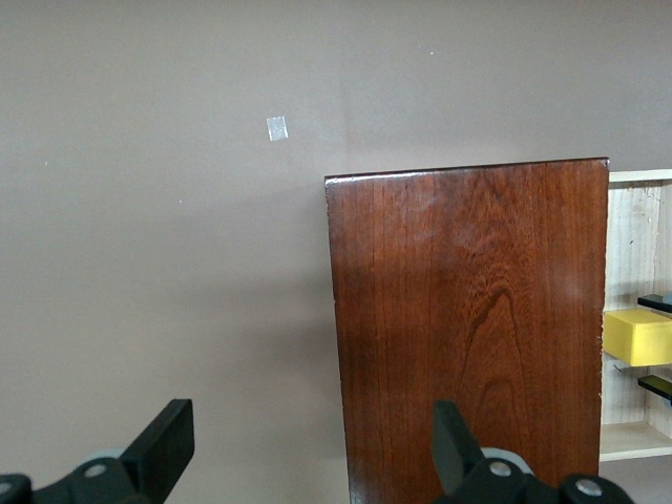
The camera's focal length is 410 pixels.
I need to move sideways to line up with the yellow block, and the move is 33.5 cm to the right.
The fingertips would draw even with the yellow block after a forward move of 27.2 cm.
